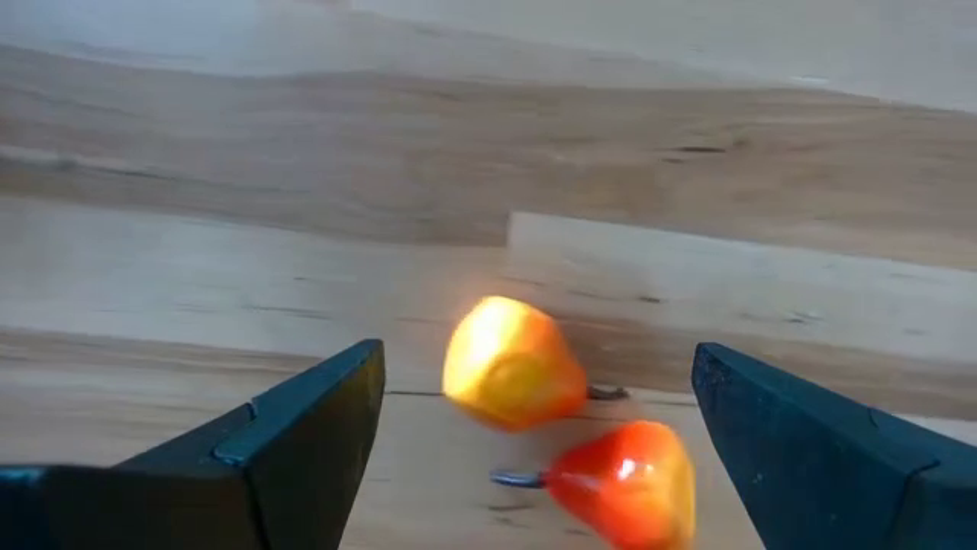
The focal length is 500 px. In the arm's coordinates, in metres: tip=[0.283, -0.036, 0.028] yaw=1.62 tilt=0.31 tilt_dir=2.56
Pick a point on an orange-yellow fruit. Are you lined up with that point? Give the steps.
Orange-yellow fruit: pixel (512, 364)
Spot straight below the gripper: (537, 365)
Offset right in the picture ≈ -0.007 m
Offset up in the picture ≈ 0.002 m
Picture right, in the arm's axes = (cos(yaw), sin(yaw)) = (cos(1.62), sin(1.62)) = (-0.049, 0.999)
Picture up, in the arm's axes = (-sin(yaw), cos(yaw)) = (-0.999, -0.049)
Move = offset right × picture right + offset up × picture up = -0.007 × (-0.049, 0.999) + 0.002 × (-0.999, -0.049) = (-0.002, -0.007) m
Target = tip + move = (0.283, -0.036) + (-0.002, -0.007) = (0.281, -0.043) m
Length of the move = √((-0.002)² + (-0.007)²) = 0.007 m
Lined up (within 0.02 m)? 0.007 < 0.02, so yes
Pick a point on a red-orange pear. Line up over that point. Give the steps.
Red-orange pear: pixel (626, 485)
Spot straight below the gripper: (537, 365)
Offset right in the picture ≈ 0.020 m
Offset up in the picture ≈ -0.027 m
Picture right, in the arm's axes = (cos(yaw), sin(yaw)) = (cos(1.62), sin(1.62)) = (-0.049, 0.999)
Picture up, in the arm's axes = (-sin(yaw), cos(yaw)) = (-0.999, -0.049)
Move = offset right × picture right + offset up × picture up = 0.020 × (-0.049, 0.999) + (-0.027) × (-0.999, -0.049) = (0.026, 0.021) m
Target = tip + move = (0.283, -0.036) + (0.026, 0.021) = (0.309, -0.015) m
Length of the move = √(0.026² + 0.021²) = 0.033 m
Lined up already (within 0.02 m)? 0.033 ≥ 0.02, so no
